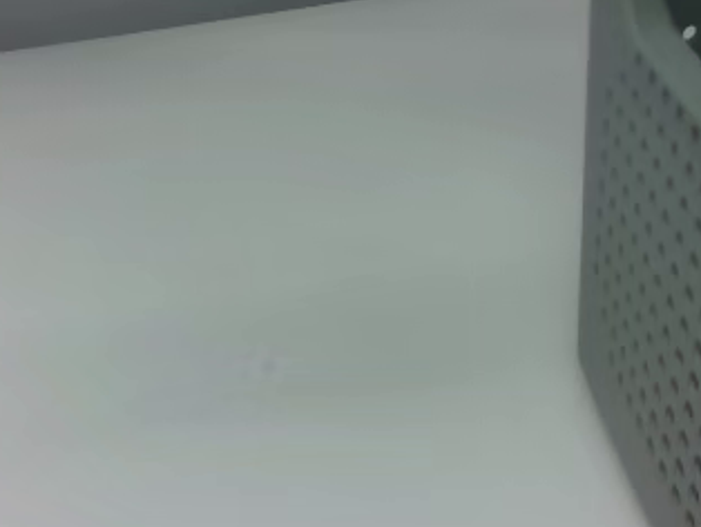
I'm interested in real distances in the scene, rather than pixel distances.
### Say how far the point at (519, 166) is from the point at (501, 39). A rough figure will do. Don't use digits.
Five inches.

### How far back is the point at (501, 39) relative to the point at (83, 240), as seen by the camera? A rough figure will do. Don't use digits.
Five inches.

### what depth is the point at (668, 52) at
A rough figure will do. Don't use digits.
Thirteen inches.

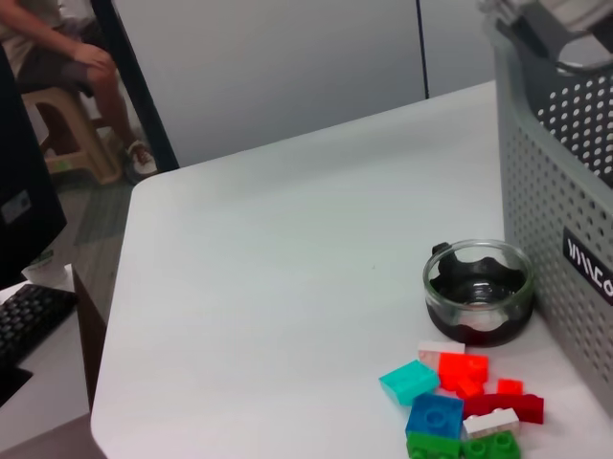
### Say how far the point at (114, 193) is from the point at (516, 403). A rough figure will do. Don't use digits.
Eighty-nine inches.

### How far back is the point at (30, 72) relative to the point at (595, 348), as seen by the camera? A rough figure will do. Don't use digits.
Seventy-four inches.

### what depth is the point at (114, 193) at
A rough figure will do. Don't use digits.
Ninety-four inches.

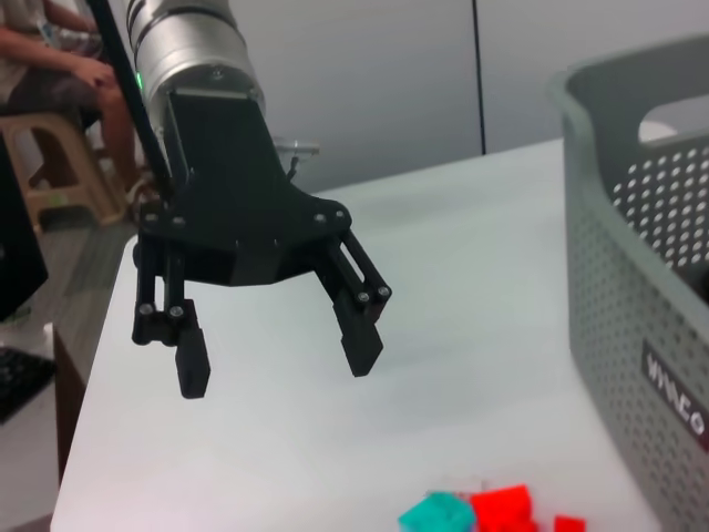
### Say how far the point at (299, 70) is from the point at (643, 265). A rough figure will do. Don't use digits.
Twenty-two inches.

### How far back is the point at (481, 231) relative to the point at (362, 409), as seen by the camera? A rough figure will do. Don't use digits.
Six inches.

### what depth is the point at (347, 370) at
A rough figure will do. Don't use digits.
Nineteen inches.

